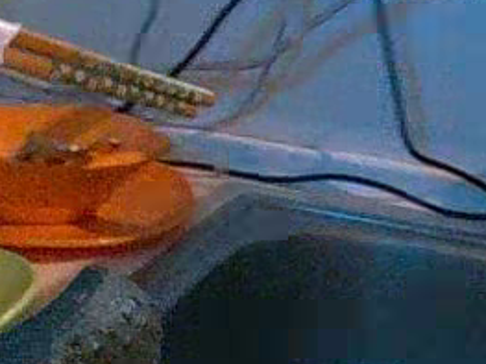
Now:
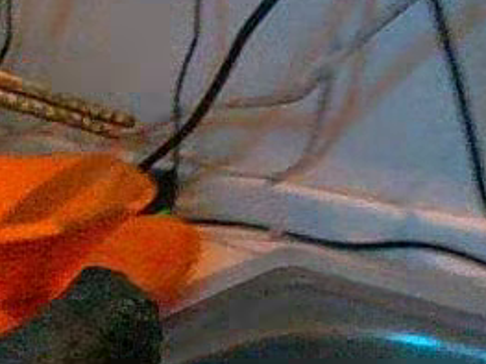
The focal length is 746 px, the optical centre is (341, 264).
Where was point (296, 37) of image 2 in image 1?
[244, 16]
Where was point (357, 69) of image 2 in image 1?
[295, 43]
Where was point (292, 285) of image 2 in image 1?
[261, 204]
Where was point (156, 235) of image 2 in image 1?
[148, 169]
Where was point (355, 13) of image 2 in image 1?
[296, 2]
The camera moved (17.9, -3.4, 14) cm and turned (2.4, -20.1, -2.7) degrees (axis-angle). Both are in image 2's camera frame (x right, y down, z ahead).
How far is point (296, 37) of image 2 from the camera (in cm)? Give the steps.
Same point in image 1: (244, 16)
Lens distortion: small
Without the rotation = (244, 16) rotated by (-2.4, 20.1, 2.7) degrees = (520, 48)
Disparity in x = 520 - 296 = 224 px
Pixels from centre = 520 - 341 = 179 px
Depth = (focal length * move right - pixels from centre * move ahead) / disparity = (746 * 17.9 - 179 * 14) / 224 = (13353.4 - 2506) / 224 = 10847.4 / 224 = 48.4 cm
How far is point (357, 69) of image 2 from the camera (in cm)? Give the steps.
Same point in image 1: (295, 43)
Lens distortion: small
Without the rotation = (295, 43) rotated by (-2.4, 20.1, 2.7) degrees = (572, 72)
Disparity in x = 572 - 357 = 215 px
Pixels from centre = 572 - 341 = 231 px
Depth = (focal length * move right - pixels from centre * move ahead) / disparity = (746 * 17.9 - 231 * 14) / 215 = (13353.4 - 3234) / 215 = 10119.4 / 215 = 47.1 cm
